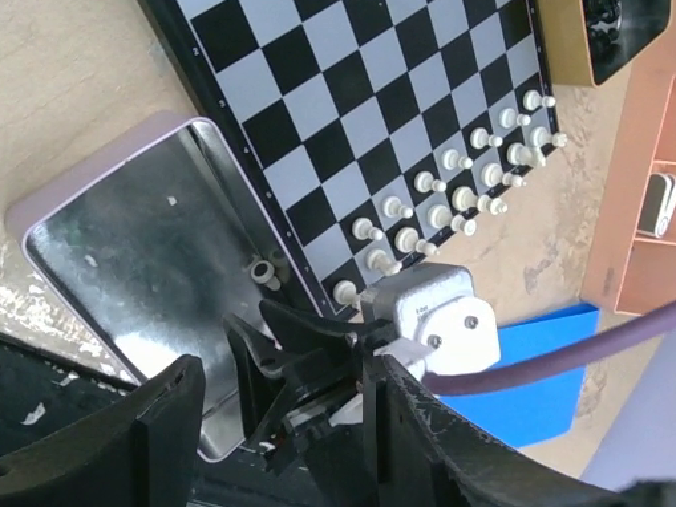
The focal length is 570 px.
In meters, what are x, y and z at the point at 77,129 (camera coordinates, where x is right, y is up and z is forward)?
(-0.140, 0.067, 0.304)

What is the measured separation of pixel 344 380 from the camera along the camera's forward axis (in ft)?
0.818

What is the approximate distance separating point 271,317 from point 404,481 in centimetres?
26.0

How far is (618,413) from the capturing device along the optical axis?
2.637 ft

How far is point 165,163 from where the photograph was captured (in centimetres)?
33.2

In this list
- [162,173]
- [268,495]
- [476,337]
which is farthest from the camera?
[268,495]

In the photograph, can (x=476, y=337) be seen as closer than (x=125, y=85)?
Yes

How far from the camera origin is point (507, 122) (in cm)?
47.0

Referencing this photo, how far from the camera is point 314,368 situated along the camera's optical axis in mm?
248

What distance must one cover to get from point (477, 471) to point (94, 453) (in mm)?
53

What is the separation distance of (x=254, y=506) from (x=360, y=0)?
0.380 meters

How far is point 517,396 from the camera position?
61.8 cm

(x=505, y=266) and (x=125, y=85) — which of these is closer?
(x=125, y=85)

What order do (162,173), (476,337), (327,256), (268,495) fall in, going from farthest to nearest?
(268,495) > (327,256) > (162,173) > (476,337)

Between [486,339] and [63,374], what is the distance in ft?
0.821

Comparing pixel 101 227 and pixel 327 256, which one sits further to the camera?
pixel 327 256

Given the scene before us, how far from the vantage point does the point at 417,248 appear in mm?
424

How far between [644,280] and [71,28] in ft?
1.982

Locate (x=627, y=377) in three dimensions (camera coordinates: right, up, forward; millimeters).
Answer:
(397, -171, 787)

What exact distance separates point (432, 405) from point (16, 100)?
27.3 centimetres

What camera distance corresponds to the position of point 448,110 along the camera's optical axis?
43.1cm

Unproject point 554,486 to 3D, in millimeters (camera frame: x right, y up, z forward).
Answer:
(25, -27, 67)

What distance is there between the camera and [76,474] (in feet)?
0.232
